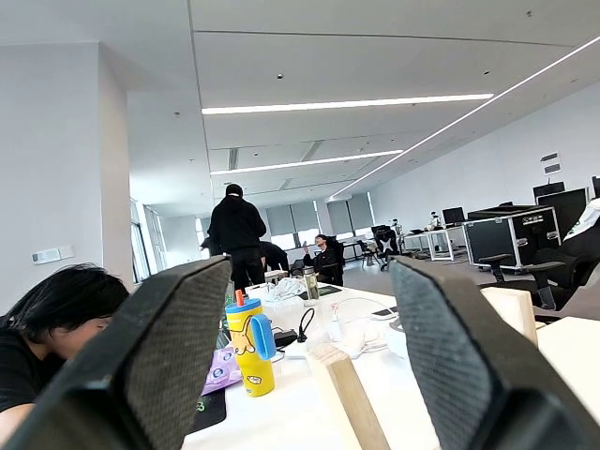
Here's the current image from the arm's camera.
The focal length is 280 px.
3D distance between the spot at pixel column 11, row 397 and the spot at pixel column 432, row 321:
0.863 m
3D distance between the spot at pixel column 181, row 419 and the spot at pixel column 235, row 349:
0.616 m
3D distance between the spot at pixel column 575, row 386 and the spot at pixel column 14, row 423:
1.001 m
depth at the spot at pixel column 575, row 386:
0.439 m
the spot at pixel column 181, row 419 observed depth:
0.070 m
depth at the spot at pixel column 156, row 402:
0.061 m
the spot at pixel column 14, row 423 distance to camera:
0.532 m
range to the spot at pixel column 235, row 349:
0.641 m
